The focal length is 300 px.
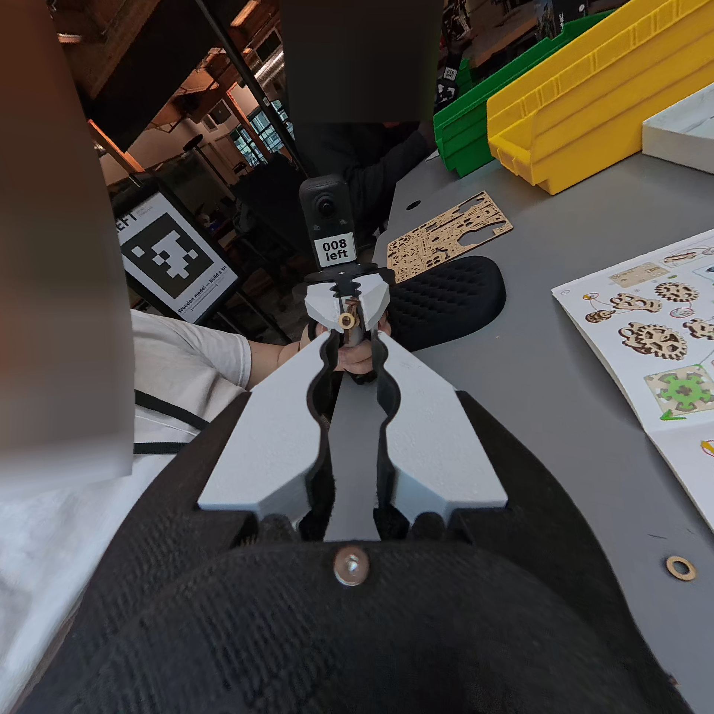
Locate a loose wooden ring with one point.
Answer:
[681, 568]

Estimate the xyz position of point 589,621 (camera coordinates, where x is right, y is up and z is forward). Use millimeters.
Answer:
(37, -42, 47)

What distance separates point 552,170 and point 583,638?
454 millimetres

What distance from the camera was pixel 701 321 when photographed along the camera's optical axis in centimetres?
17.7

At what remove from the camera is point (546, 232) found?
0.339 meters

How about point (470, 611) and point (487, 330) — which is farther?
point (487, 330)

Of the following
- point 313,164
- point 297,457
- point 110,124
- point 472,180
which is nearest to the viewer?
point 297,457

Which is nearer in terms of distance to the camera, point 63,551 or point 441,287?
point 63,551

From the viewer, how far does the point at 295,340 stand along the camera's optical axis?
7.565 ft

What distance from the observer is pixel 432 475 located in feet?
0.227

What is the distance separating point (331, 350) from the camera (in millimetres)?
127

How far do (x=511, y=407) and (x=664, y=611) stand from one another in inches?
4.77

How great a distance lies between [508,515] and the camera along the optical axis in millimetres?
61

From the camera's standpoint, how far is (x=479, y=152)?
589 mm

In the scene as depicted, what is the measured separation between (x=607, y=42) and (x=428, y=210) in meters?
0.307

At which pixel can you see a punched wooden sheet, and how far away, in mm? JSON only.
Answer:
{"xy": [448, 235], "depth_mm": 458}

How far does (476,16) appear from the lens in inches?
177.92

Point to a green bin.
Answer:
(483,116)

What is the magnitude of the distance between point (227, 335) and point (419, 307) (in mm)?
319

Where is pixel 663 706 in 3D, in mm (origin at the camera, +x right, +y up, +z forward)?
(41, -46, 40)
